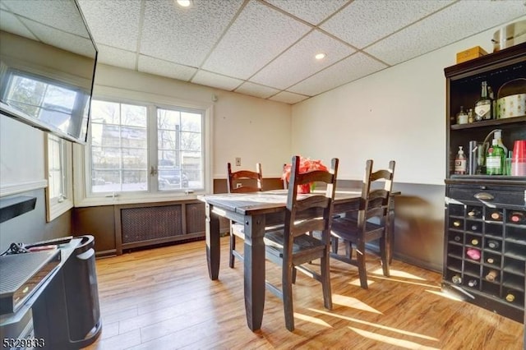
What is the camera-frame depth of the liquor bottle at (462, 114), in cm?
187.1
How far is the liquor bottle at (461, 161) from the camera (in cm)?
186.9
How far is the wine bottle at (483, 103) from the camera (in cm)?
176.2
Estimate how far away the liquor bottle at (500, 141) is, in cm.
169.9
